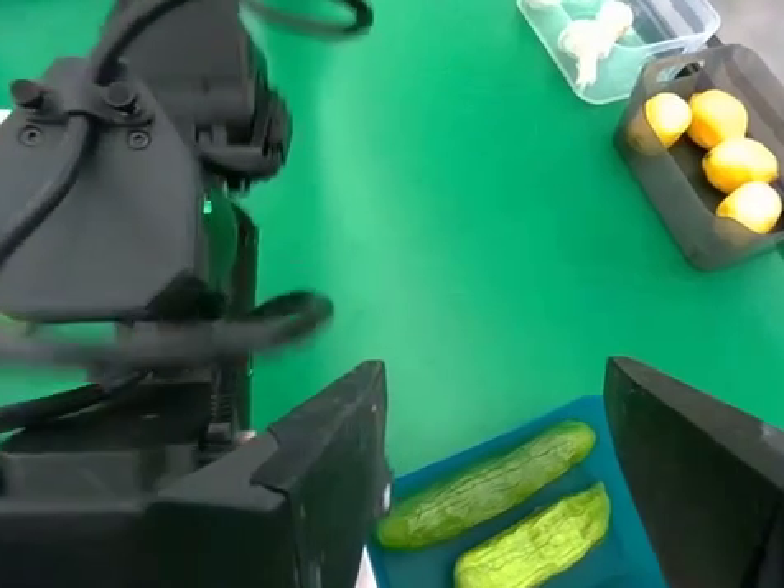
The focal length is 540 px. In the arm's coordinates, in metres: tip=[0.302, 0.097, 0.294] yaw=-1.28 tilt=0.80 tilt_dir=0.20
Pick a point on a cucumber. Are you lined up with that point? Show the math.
Cucumber: at (498, 485)
Where the gripper would land if lowered vertically: (422, 500)
Error right in the picture ≈ 0.050 m
Error up in the picture ≈ 0.008 m
Picture right, in the arm's axes = (cos(yaw), sin(yaw)) = (cos(-1.28), sin(-1.28)) = (0.287, -0.958)
Picture up, in the arm's axes = (-sin(yaw), cos(yaw)) = (0.958, 0.287)
Move = error right · picture right + error up · picture up = 0.050 · (0.287, -0.958) + 0.008 · (0.958, 0.287) = (0.022, -0.046) m
Target = tip + move = (0.302, 0.097) + (0.022, -0.046) = (0.324, 0.051) m
Distance to move = √(0.022² + (-0.046)²) = 0.051 m
Lined up (within 0.02 m)? 0.051 ≥ 0.02, so no
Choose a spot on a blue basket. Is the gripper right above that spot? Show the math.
Blue basket: at (618, 567)
Where the gripper would land if lowered vertically: (422, 500)
Error right in the picture ≈ 0.142 m
Error up in the picture ≈ -0.045 m
Picture right, in the arm's axes = (cos(yaw), sin(yaw)) = (cos(-1.28), sin(-1.28)) = (0.287, -0.958)
Picture up, in the arm's axes = (-sin(yaw), cos(yaw)) = (0.958, 0.287)
Move = error right · picture right + error up · picture up = 0.142 · (0.287, -0.958) + (-0.045) · (0.958, 0.287) = (-0.002, -0.149) m
Target = tip + move = (0.302, 0.097) + (-0.002, -0.149) = (0.300, -0.052) m
Distance to move = √((-0.002)² + (-0.149)²) = 0.149 m
Lined up (within 0.02 m)? 0.149 ≥ 0.02, so no
